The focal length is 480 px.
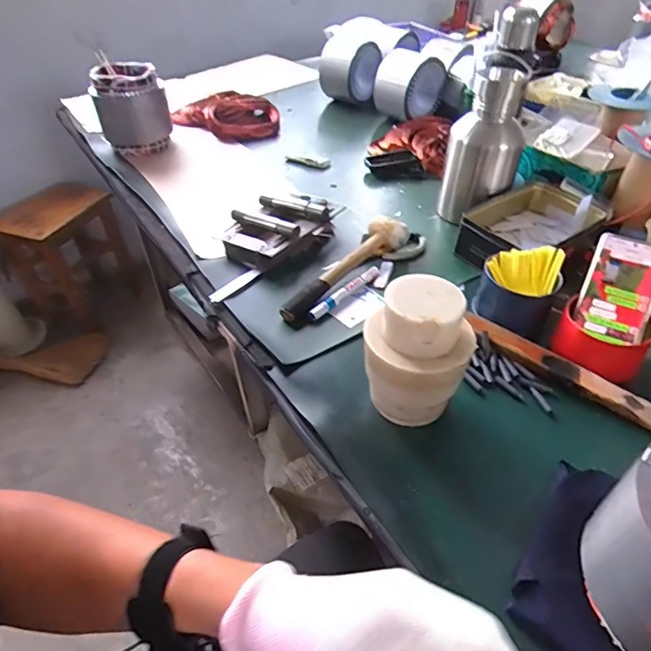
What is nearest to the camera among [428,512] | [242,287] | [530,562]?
[530,562]

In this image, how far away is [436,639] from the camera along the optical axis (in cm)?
23.8

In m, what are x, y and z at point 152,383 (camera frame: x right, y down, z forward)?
(-0.589, 0.199, 1.628)

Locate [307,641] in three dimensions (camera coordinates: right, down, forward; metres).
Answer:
(-0.009, 0.164, 0.249)

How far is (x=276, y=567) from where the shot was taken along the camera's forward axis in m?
0.299

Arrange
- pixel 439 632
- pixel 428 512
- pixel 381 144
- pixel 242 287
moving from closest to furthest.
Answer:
pixel 439 632 → pixel 428 512 → pixel 242 287 → pixel 381 144

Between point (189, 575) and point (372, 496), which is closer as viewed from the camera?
point (189, 575)

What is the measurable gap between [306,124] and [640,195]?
35.80 inches

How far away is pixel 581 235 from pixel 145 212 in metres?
0.777

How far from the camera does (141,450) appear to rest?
1.402 m

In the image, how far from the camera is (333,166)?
108.6 cm

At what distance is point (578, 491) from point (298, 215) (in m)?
0.594

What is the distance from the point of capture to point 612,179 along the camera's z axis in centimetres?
91.5

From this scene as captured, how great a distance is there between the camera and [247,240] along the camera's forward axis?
31.54 inches

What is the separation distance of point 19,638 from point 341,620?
49.4cm

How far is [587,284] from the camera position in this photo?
2.018ft

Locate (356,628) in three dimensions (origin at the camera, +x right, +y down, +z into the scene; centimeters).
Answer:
(1.6, 15.5, 24.5)

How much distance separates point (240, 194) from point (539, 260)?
2.974ft

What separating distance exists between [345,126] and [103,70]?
1.913 feet

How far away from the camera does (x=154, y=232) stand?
88.7cm

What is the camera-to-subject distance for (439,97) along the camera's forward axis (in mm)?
1263

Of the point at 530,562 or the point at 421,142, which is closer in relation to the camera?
the point at 530,562

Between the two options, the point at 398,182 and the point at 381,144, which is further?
the point at 381,144
